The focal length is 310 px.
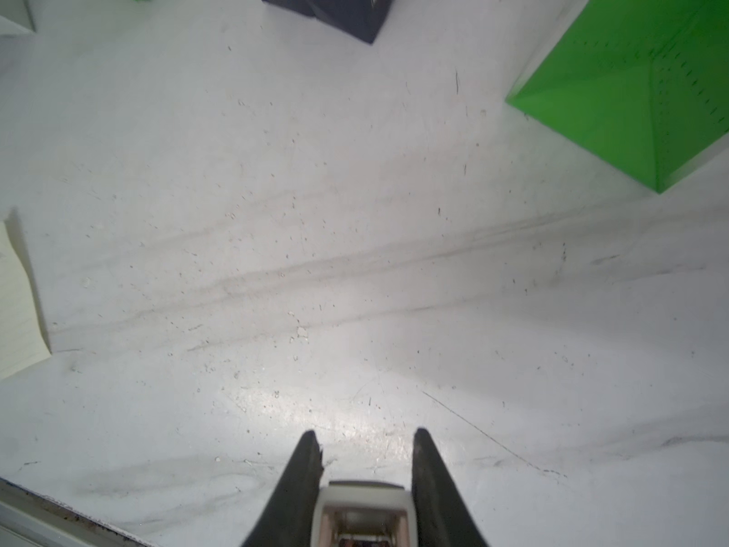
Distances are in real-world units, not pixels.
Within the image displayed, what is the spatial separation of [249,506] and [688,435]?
29.6 cm

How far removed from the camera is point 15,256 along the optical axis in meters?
0.28

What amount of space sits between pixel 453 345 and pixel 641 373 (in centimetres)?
11.3

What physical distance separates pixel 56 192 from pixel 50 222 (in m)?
0.03

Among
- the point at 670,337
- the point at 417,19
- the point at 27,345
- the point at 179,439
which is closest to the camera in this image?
the point at 670,337

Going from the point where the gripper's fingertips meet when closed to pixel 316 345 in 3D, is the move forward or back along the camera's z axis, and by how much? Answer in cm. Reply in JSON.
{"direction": "forward", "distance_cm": 13.2}

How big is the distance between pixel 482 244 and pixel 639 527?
18.6cm

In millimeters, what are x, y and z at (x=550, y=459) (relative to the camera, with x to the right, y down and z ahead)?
(119, 111, 195)

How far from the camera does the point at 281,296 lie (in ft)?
0.77

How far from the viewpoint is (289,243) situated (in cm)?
23.4

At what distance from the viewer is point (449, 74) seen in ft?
0.71

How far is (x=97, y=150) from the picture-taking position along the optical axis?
27.1 cm

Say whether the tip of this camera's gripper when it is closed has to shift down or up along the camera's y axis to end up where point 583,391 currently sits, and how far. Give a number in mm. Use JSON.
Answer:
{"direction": "down", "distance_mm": 19}

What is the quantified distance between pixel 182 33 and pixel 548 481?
42.0 centimetres

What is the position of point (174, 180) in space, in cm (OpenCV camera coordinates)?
(-15.8, -7.2, 25.5)

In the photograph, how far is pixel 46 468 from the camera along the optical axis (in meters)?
0.27

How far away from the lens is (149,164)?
261mm

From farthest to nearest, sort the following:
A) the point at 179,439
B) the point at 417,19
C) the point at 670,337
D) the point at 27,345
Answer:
the point at 27,345
the point at 179,439
the point at 417,19
the point at 670,337

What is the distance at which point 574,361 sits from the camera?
0.20 m

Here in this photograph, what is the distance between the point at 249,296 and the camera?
0.24 metres

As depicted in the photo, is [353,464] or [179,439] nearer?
[353,464]

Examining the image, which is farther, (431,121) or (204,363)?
(204,363)

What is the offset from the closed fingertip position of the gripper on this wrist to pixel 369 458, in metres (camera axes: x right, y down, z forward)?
(0.002, 0.072, 0.121)

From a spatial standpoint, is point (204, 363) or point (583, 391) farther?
point (204, 363)

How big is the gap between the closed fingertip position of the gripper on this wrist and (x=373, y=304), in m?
0.13

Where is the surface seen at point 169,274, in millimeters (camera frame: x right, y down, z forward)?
(-161, 1, 253)

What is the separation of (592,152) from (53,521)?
0.50 m
